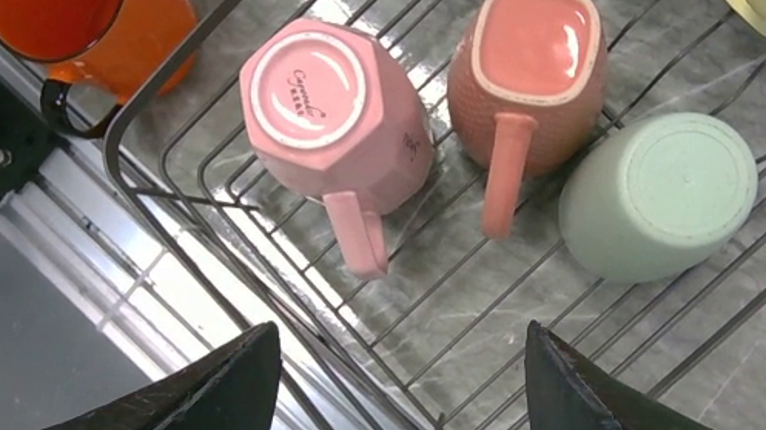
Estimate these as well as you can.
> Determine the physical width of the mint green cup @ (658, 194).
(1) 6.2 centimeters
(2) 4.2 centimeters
(1) 6.2 centimeters
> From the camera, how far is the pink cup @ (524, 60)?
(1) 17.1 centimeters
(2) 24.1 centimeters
(2) 24.1 centimeters
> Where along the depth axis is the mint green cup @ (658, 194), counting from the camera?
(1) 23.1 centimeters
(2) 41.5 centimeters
(1) 23.1 centimeters
